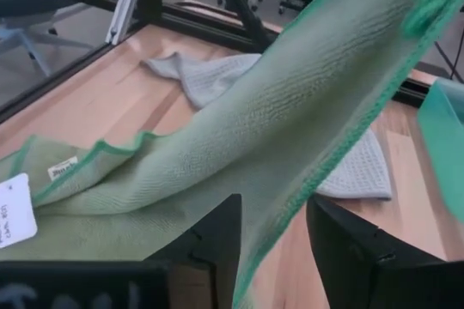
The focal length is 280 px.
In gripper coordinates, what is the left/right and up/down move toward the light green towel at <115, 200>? The in-plane displacement from the gripper axis to the light green towel at <115, 200> amounts to 5 inches left and 2 inches down.
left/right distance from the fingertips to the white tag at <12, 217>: The lateral offset of the white tag at <12, 217> from the gripper fingertips is 8 inches left.
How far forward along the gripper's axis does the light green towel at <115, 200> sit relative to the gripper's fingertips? In the pointing direction, the distance still to close between the jaws and the light green towel at <115, 200> is 4 inches.
